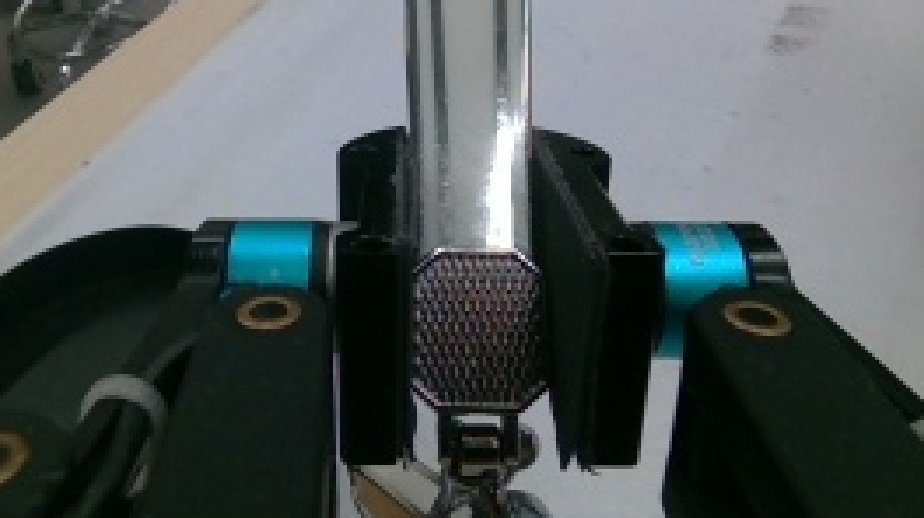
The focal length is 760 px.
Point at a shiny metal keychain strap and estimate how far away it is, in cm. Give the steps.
Location: (477, 281)
Edges: (411, 113), (527, 110)
Size in pixels = √((527 − 411)² + (113 − 110)²) = 116 px
Real size ≈ 1.3 cm
Distance from the camera = focal length × real size / size in pixels = 760 × 1.3 / 116 = 8.5 cm
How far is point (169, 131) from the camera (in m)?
0.403
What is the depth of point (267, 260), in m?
0.079
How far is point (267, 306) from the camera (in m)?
0.070
